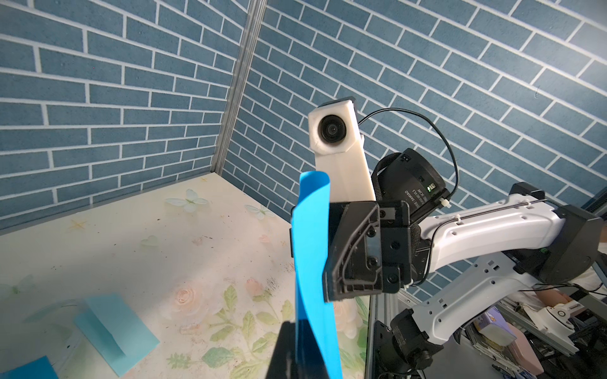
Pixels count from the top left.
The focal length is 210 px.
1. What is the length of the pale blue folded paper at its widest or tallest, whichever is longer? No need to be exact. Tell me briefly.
About 0.14 m, I think.
